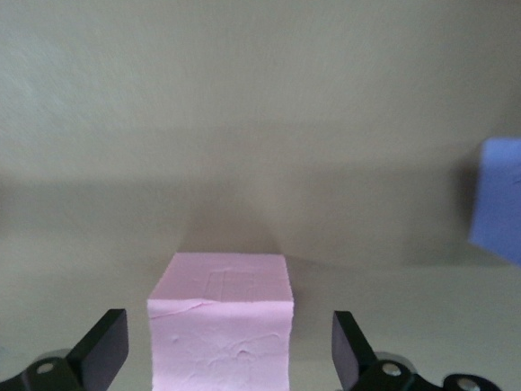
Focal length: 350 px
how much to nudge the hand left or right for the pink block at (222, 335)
Left 0.2 cm
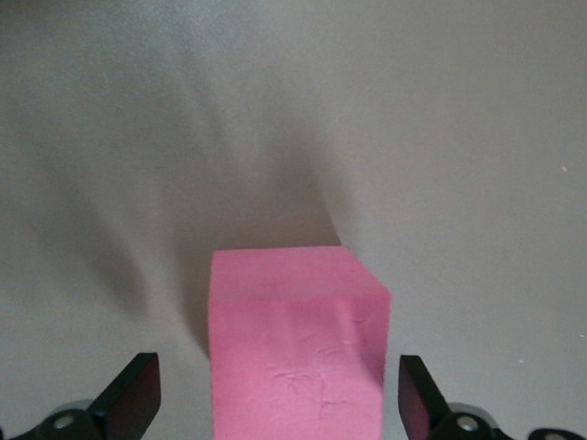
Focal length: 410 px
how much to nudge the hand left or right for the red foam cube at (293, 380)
Right 0.7 cm
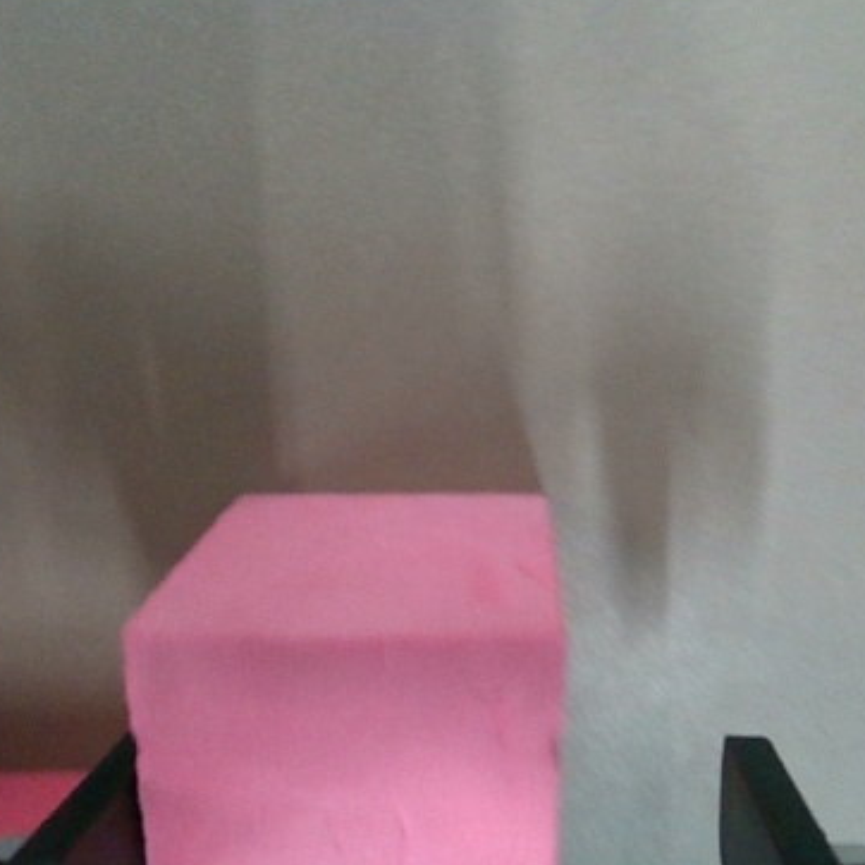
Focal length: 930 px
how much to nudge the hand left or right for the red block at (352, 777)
Left 1.0 cm
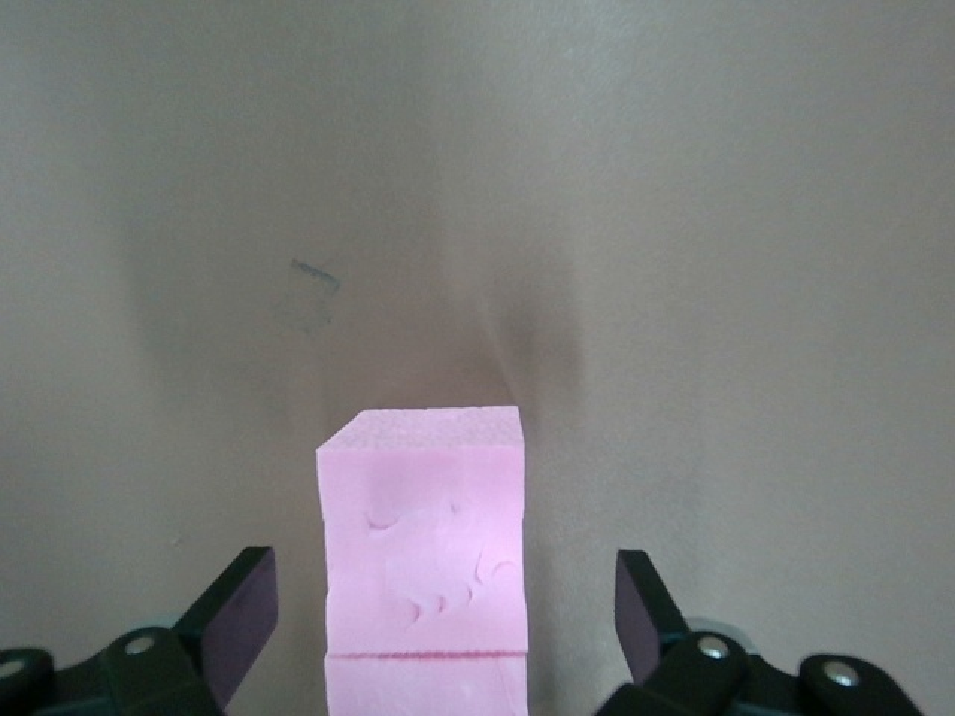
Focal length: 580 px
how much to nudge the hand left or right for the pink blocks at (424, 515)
Left 0.5 cm
